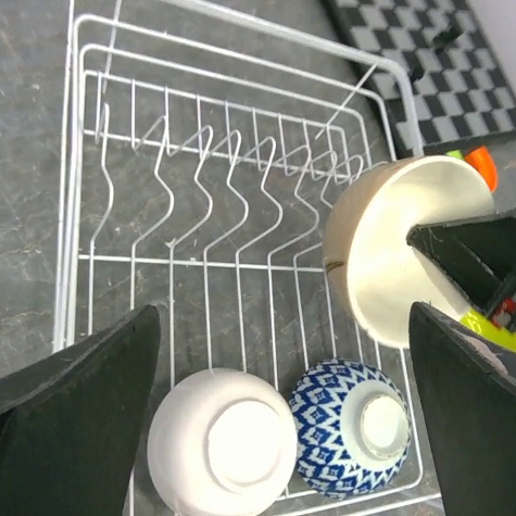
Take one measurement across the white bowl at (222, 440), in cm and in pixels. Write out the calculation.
Real size ~ 10.2 cm
Edges: (148, 442), (296, 442)
Size in the image = 296 - 148 = 148 px
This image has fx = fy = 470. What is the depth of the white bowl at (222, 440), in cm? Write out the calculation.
Depth = focal length * real size / size in the image = 470 * 10.2 / 148 = 32.4 cm
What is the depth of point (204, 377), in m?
0.34
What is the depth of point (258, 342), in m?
0.42
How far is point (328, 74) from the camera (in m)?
0.58
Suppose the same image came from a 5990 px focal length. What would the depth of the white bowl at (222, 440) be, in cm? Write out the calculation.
Depth = focal length * real size / size in the image = 5990 * 10.2 / 148 = 412.8 cm
